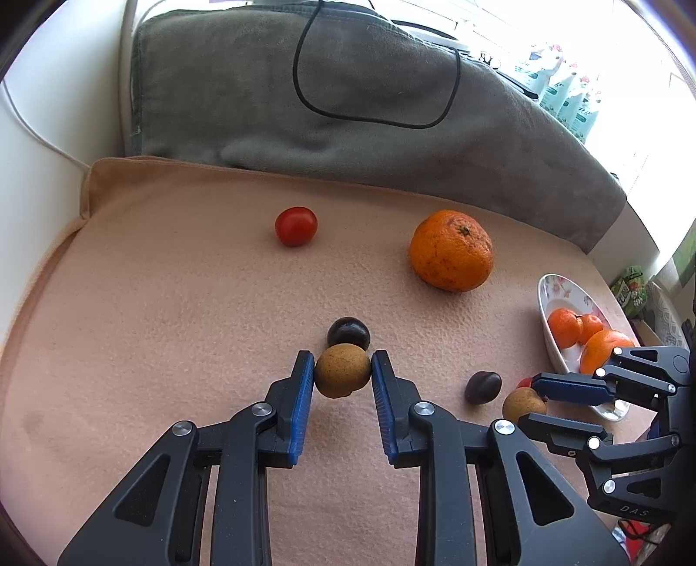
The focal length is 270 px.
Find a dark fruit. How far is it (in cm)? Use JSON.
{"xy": [346, 331], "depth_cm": 14.9}
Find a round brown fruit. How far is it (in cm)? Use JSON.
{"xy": [342, 370], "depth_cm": 11.1}
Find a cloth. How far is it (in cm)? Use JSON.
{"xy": [213, 91], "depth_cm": 18.6}
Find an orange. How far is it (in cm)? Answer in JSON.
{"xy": [450, 250], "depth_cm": 18.3}
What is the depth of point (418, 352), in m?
0.168
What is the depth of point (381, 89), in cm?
19.8
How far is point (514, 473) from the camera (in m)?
0.046
